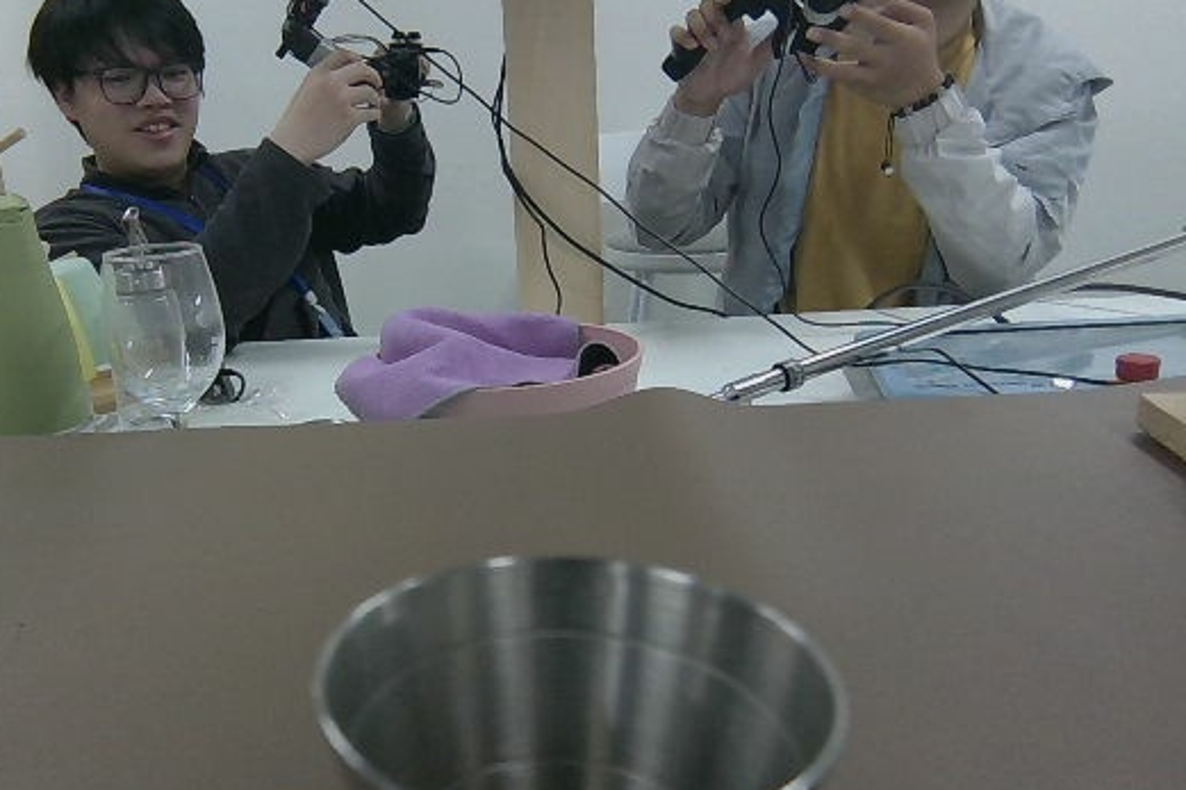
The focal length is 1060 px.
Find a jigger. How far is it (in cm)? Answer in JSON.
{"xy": [581, 745], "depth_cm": 22.4}
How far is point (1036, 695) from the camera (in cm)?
30.0
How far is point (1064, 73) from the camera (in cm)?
113.9
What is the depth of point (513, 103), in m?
1.109
